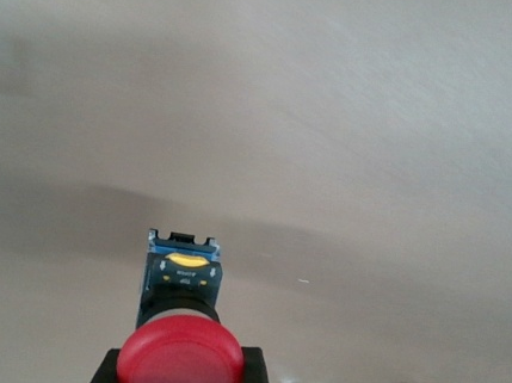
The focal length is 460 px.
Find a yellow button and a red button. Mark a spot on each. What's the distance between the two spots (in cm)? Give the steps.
Yellow button: pixel (184, 260), depth ≈ 16.9 cm
Red button: pixel (179, 364), depth ≈ 13.5 cm
Offset across the image ≈ 2.6 cm
Depth offset = 16.9 − 13.5 = 3.4 cm
Total distance = √(offset across the image² + depth offset²) = √(2.6² + 3.4²) = 4.3 cm
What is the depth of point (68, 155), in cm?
25.6
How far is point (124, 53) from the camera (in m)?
0.240
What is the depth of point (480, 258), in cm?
27.1
